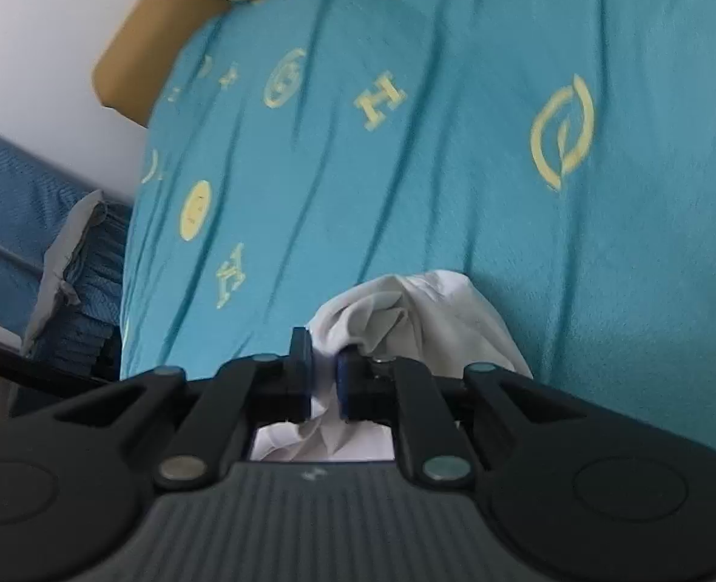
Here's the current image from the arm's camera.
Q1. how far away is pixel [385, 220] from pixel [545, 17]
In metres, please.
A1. 0.185 meters

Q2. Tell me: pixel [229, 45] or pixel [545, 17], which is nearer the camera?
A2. pixel [545, 17]

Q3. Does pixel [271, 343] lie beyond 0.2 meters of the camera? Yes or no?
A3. yes

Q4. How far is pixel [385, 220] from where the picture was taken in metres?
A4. 0.288 meters

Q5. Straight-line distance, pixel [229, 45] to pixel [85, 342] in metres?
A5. 0.856 meters

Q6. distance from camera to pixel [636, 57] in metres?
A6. 0.196 meters

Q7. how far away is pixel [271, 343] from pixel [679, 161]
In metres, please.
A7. 0.281 meters

